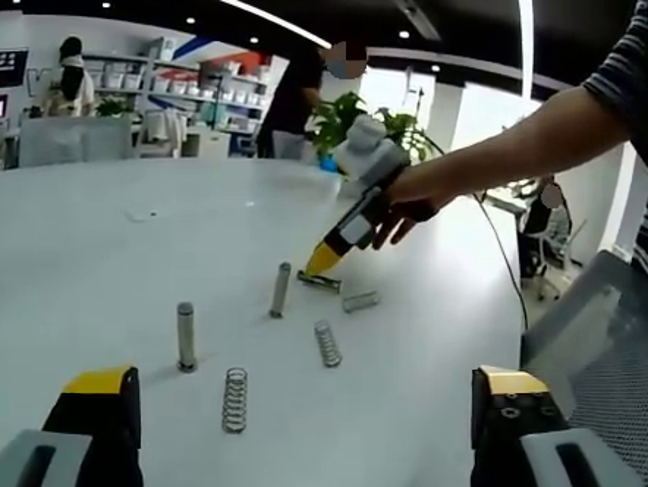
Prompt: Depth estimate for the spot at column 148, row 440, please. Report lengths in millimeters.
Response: 138 millimeters

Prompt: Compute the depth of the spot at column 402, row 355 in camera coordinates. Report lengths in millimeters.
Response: 285 millimeters

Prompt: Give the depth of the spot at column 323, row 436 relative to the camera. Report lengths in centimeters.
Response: 18.1 centimeters

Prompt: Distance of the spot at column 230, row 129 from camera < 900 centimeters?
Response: Yes

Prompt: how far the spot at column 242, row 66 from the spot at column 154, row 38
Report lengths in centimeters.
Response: 159.4 centimeters

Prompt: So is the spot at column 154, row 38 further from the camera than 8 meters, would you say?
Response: No

